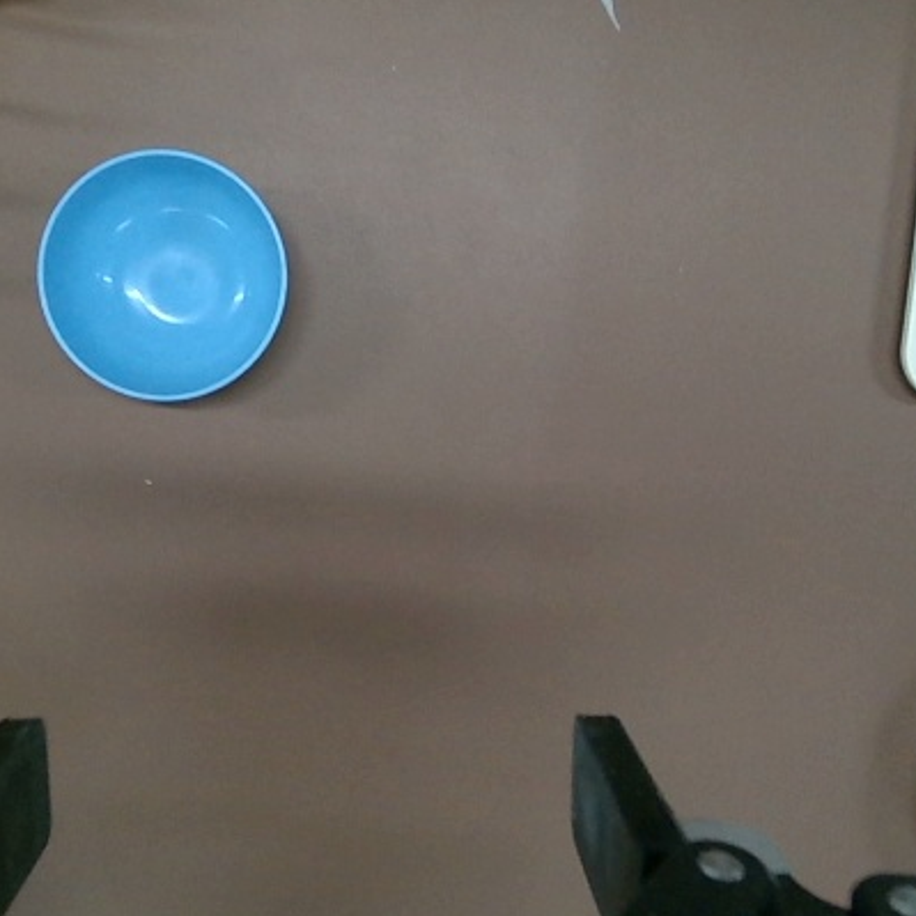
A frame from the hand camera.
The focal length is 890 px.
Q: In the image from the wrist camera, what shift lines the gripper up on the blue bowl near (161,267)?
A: Left 110 mm, up 107 mm.
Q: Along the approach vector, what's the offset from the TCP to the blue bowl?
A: 359 mm.
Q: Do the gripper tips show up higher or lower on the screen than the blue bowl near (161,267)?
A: Lower.
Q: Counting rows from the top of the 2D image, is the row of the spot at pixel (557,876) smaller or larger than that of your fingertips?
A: Larger.
